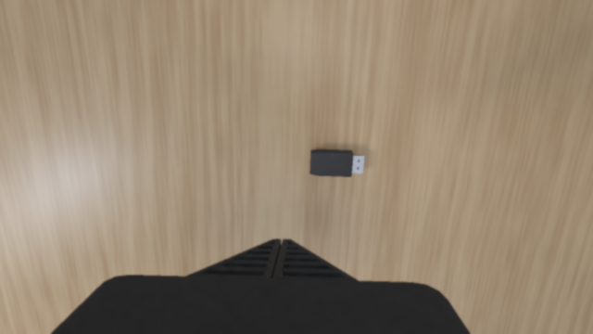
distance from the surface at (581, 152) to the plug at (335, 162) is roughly 192 mm
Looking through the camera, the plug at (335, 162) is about 255 mm away.
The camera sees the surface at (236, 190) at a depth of 274 mm.
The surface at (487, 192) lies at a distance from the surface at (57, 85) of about 347 mm.
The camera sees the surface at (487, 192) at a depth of 270 mm.
